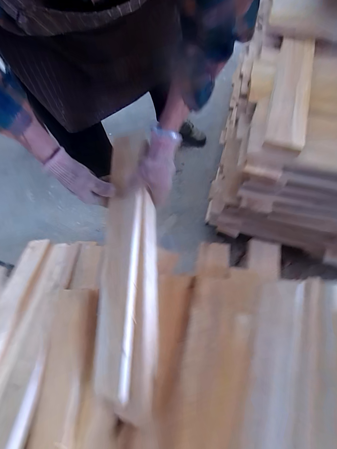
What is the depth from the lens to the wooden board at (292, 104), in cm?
45.3
